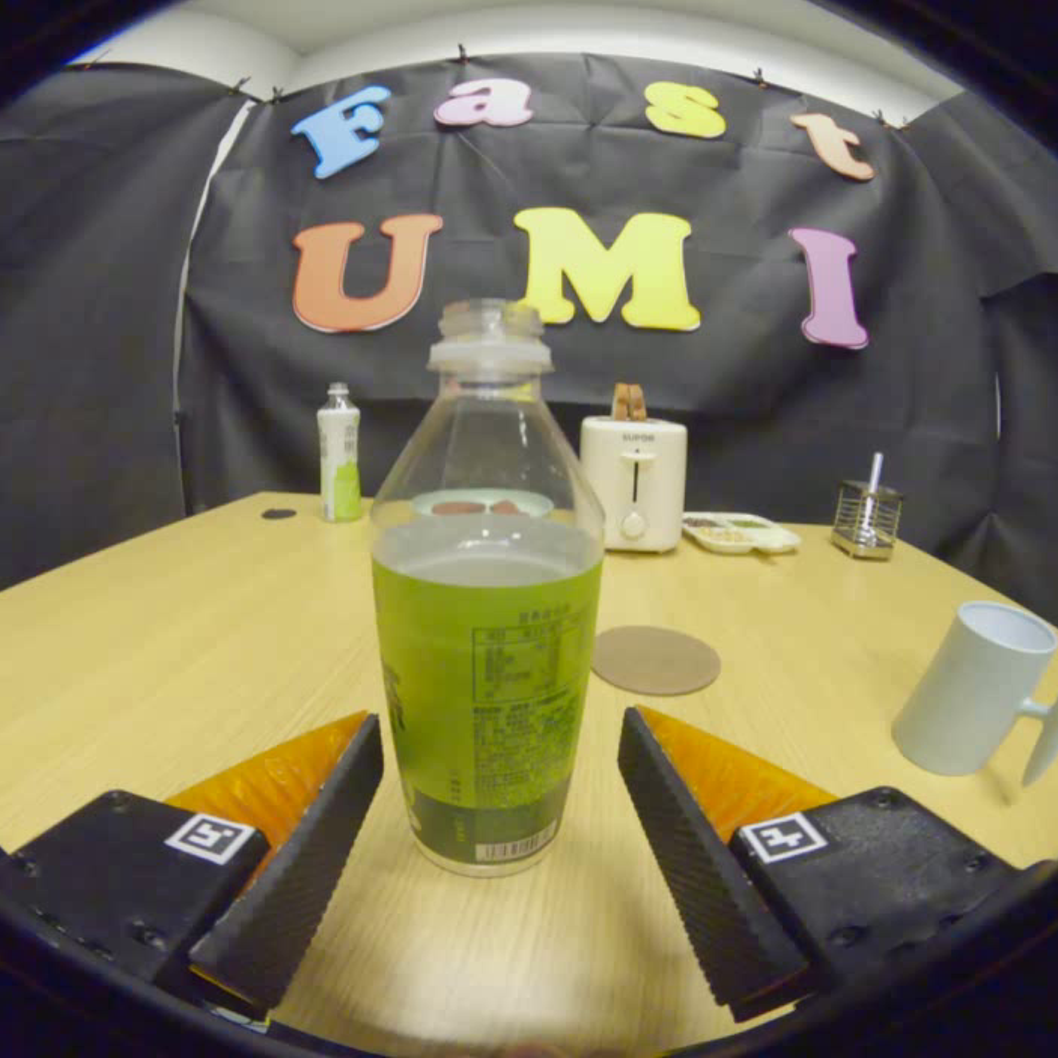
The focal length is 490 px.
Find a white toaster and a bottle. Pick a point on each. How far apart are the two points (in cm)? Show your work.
White toaster: at (631, 450), depth ≈ 51.1 cm
Bottle: at (483, 506), depth ≈ 9.6 cm
Gap across the image ≈ 16.6 cm
Depth gap = 51.1 − 9.6 = 41.5 cm
Straight-line distance = √(gap across the image² + depth gap²) = √(16.6² + 41.5²) = 44.7 cm
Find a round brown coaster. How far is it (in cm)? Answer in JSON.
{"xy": [650, 661], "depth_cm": 29.8}
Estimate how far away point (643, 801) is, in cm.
10.7
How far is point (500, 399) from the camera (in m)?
0.10
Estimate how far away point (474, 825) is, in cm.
10.8
